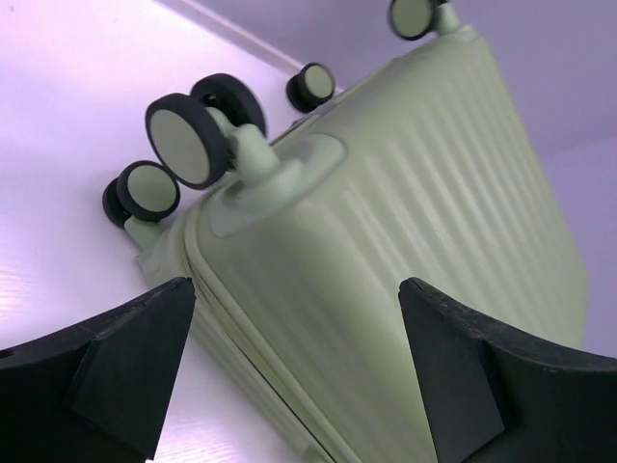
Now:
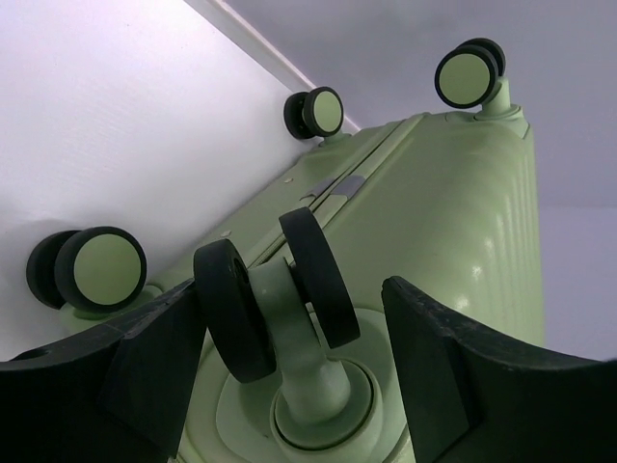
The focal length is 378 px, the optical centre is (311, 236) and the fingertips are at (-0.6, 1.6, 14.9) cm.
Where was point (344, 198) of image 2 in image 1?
[318, 115]
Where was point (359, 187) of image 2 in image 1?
[332, 107]
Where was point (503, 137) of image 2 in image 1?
[450, 43]
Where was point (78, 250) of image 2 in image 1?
[128, 176]
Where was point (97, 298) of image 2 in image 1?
[150, 207]
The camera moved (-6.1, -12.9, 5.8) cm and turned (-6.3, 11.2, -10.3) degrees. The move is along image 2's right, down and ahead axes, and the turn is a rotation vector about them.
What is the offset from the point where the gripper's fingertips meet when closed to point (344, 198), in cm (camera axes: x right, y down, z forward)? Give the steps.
In image 1: (318, 115)
Lens distortion: small
With the camera's turn undone = (318, 115) rotated by (6.3, -11.2, 10.3) degrees = (269, 63)
Parallax in y = 63 − 198 = -135 px
Pixels from centre = 63 − 236 = -173 px
Depth = (focal length × move down − pixels from centre × move ahead) ÷ parallax = (378 × (-12.9) − (-173) × 5.8) ÷ (-135) = (-4876.2 − (-1003.4)) ÷ (-135) = -3872.8 ÷ (-135) = 28.7 cm
Right of the camera = (x − centre x) × depth ÷ focal length = (344 − 311) × 28.7 ÷ 378 = 2.5 cm
Down from the camera = (y − centre y) × depth ÷ focal length = (198 − 236) × 28.7 ÷ 378 = -2.9 cm
Offset = (right, down, depth) − fingertips = (2.5, -2.9, 28.7) − (-0.6, 1.6, 14.9) = (3.1, -4.5, 13.8) cm
Between the fingers? no
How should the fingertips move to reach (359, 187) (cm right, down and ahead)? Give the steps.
In image 1: (332, 107)
Lens distortion: small
With the camera's turn undone = (332, 107) rotated by (6.3, -11.2, 10.3) degrees = (285, 58)
Parallax in y = 58 − 187 = -129 px
Pixels from centre = 58 − 236 = -178 px
Depth = (focal length × move down − pixels from centre × move ahead) ÷ parallax = (378 × (-12.9) − (-178) × 5.8) ÷ (-129) = (-4876.2 − (-1032.4)) ÷ (-129) = -3843.8 ÷ (-129) = 29.8 cm
Right of the camera = (x − centre x) × depth ÷ focal length = (359 − 311) × 29.8 ÷ 378 = 3.8 cm
Down from the camera = (y − centre y) × depth ÷ focal length = (187 − 236) × 29.8 ÷ 378 = -3.9 cm
Offset = (right, down, depth) − fingertips = (3.8, -3.9, 29.8) − (-0.6, 1.6, 14.9) = (4.4, -5.5, 14.9) cm
Between the fingers? no
